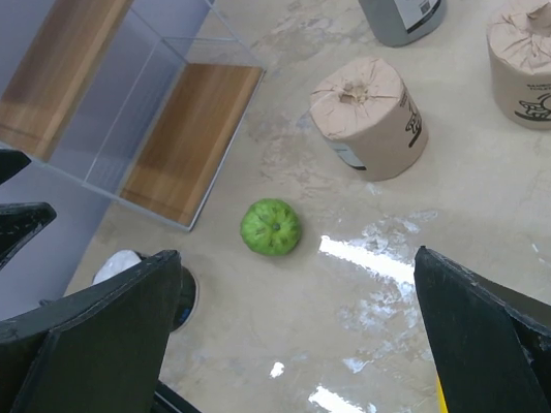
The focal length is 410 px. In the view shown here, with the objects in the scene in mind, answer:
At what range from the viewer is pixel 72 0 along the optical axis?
555 millimetres

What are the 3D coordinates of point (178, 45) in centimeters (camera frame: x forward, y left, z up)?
(79.7, 18.7, 31.1)

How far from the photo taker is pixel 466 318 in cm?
10.0

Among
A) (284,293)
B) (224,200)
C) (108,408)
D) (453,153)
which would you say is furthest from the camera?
(224,200)

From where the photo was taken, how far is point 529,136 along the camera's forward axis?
1.425 feet

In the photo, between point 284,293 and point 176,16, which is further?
point 176,16

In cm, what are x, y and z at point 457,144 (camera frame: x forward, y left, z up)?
(47.4, -21.8, 7.5)

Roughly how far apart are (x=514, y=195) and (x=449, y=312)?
0.38 meters

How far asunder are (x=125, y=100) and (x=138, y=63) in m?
0.07

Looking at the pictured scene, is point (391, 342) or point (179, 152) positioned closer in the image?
point (391, 342)

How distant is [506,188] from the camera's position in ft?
1.41

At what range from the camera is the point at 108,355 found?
0.10m

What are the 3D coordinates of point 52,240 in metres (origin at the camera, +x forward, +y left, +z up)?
(0.743, 0.397, -0.060)

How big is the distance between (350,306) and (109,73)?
585 millimetres

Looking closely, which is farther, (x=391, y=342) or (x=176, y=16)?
(x=176, y=16)

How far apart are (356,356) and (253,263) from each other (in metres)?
0.19

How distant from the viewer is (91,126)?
73.7 centimetres

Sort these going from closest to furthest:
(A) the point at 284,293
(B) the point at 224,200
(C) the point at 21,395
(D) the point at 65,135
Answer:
1. (C) the point at 21,395
2. (A) the point at 284,293
3. (B) the point at 224,200
4. (D) the point at 65,135

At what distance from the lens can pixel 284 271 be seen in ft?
1.75

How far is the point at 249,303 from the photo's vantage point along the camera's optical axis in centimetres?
54.3

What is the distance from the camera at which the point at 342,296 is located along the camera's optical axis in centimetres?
48.1

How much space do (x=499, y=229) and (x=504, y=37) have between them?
0.630 ft

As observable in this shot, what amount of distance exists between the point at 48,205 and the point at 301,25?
553 mm
